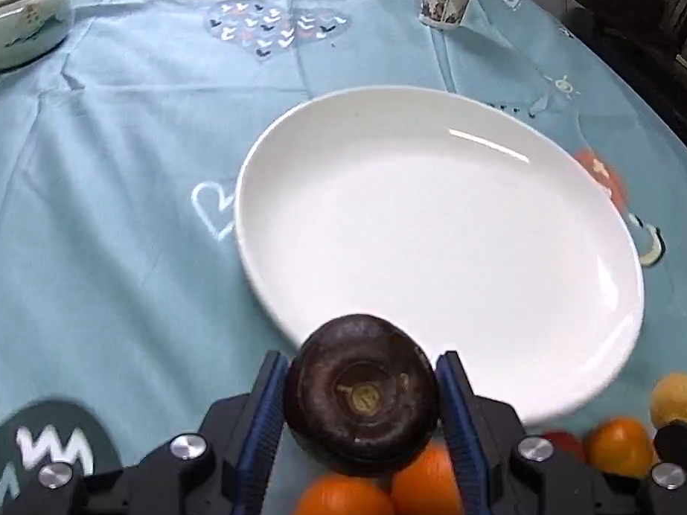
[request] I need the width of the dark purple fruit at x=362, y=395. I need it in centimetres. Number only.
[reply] 4.0
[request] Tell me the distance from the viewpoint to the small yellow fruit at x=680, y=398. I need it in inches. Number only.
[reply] 5.4
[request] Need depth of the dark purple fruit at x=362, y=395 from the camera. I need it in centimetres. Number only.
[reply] 11.0
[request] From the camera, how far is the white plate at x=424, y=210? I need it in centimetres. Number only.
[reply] 29.4
